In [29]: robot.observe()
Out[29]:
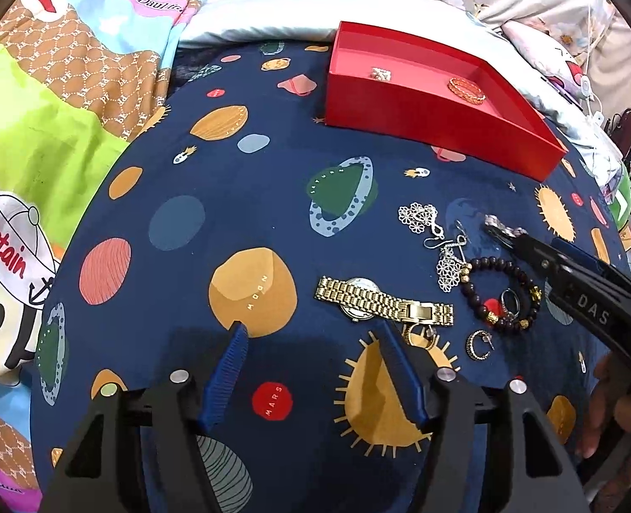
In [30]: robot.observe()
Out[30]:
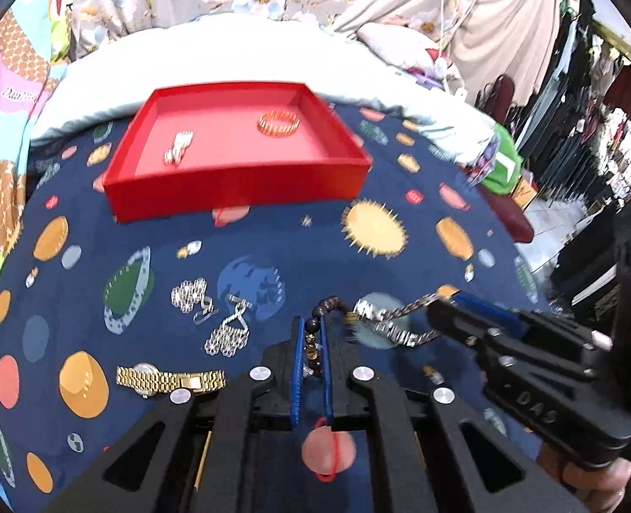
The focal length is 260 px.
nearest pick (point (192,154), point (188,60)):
point (192,154)
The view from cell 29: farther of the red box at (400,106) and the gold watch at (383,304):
the red box
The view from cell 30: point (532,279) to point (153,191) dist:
457 mm
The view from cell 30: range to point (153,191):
177 mm
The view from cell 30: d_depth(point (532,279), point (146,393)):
150 mm
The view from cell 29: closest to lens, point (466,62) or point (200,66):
point (466,62)
